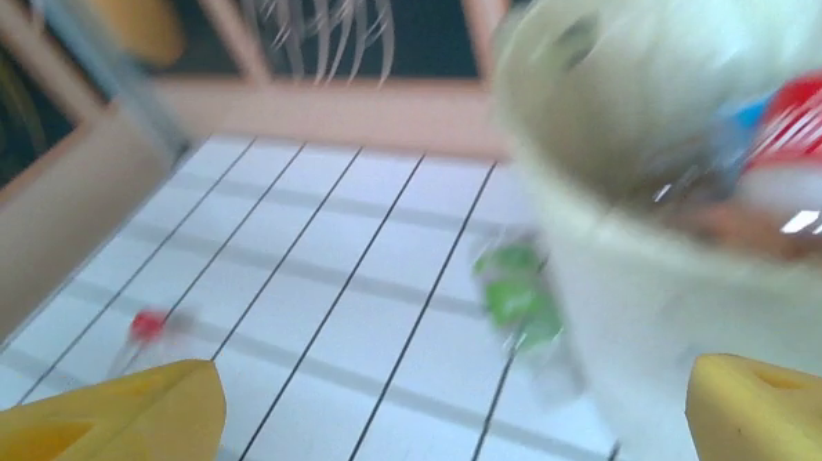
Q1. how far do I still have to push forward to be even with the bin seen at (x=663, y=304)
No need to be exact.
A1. Approximately 9 cm

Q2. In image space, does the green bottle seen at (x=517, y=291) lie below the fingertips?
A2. No

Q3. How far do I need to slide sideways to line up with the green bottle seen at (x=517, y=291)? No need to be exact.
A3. Right: 6 cm

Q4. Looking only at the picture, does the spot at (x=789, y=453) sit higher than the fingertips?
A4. No

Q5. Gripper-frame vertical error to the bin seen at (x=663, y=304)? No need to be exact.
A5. Down: 5 cm

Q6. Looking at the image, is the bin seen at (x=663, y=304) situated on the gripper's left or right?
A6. Right

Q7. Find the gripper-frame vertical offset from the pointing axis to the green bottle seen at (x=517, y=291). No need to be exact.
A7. Down: 21 cm

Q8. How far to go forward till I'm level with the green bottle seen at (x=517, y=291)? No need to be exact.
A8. Approximately 31 cm

